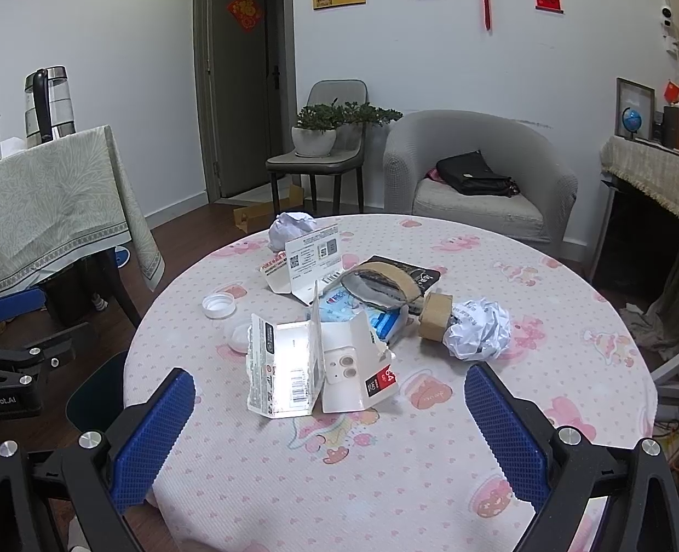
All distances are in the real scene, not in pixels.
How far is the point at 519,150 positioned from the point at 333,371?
137.6 cm

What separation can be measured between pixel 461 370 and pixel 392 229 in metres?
0.279

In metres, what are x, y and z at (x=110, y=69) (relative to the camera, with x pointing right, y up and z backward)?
(-1.384, 1.257, -1.397)

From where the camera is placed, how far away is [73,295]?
1072mm

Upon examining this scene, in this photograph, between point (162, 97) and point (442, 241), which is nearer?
point (442, 241)

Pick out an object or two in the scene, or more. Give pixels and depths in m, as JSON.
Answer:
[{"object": "brown cardboard tape roll", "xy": [435, 323], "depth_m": 0.230}]

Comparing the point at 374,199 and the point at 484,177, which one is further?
the point at 374,199

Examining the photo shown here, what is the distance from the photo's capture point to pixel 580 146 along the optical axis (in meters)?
1.252

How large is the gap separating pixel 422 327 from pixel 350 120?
1478 millimetres

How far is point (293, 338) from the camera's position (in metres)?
0.239

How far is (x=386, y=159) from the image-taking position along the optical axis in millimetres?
1057

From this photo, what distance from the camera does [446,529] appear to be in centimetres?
12.7

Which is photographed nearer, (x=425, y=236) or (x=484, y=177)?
(x=425, y=236)

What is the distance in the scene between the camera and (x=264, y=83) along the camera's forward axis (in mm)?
2541

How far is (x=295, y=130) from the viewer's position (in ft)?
4.923

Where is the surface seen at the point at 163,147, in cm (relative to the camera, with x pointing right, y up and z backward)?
(-120.7, 88.3, -196.8)

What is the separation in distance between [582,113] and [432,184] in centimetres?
91.2

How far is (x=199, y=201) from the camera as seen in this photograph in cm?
238.0
